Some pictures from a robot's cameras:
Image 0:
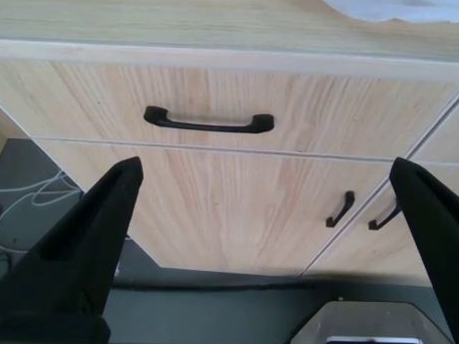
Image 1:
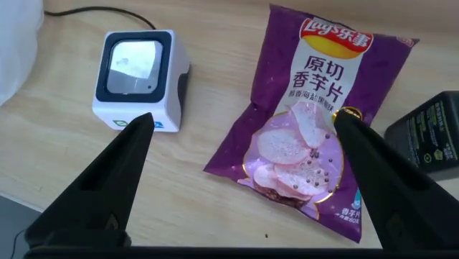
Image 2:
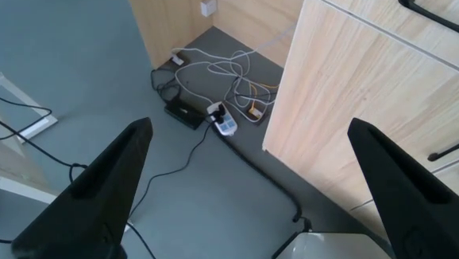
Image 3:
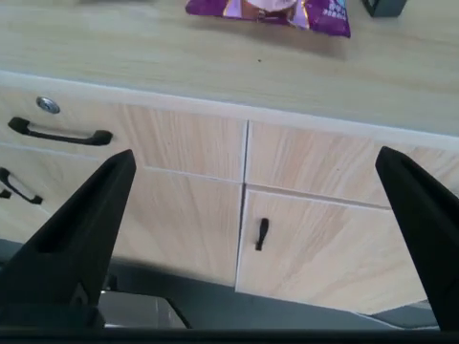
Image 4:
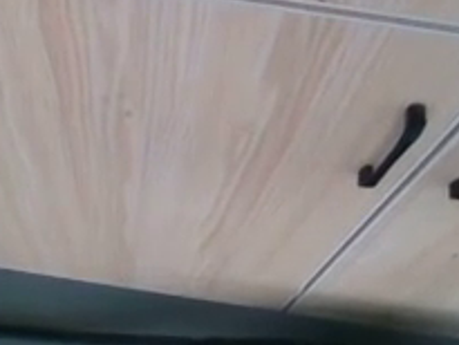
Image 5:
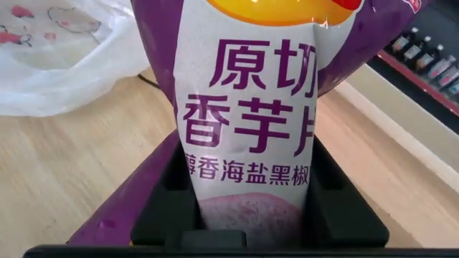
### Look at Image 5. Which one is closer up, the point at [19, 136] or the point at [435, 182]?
point at [19, 136]

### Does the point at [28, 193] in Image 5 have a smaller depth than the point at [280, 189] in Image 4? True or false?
true

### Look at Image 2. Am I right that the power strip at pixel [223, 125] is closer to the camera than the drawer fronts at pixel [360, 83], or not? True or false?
false

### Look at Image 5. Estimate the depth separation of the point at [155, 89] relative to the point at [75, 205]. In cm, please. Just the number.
15

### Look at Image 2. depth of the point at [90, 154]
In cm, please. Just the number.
111

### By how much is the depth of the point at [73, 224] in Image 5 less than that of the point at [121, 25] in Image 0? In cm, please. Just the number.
5

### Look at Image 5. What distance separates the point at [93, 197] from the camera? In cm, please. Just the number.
24

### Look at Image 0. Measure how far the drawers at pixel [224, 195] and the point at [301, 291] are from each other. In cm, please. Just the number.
65

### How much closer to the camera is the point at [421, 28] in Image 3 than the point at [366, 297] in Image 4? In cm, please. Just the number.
62

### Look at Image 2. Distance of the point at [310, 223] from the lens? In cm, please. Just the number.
100

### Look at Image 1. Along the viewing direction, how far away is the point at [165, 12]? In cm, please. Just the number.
38

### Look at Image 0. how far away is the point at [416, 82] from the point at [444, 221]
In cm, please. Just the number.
22

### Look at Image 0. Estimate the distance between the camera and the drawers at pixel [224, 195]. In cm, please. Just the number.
51

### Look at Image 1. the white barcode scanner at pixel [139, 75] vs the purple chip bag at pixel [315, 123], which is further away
white barcode scanner

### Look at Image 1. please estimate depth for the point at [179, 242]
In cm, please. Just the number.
26

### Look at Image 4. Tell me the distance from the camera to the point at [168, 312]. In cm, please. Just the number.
107

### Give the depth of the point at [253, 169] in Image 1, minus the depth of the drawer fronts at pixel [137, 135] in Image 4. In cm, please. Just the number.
-36

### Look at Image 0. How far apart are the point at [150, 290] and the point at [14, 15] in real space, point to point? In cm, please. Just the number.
89

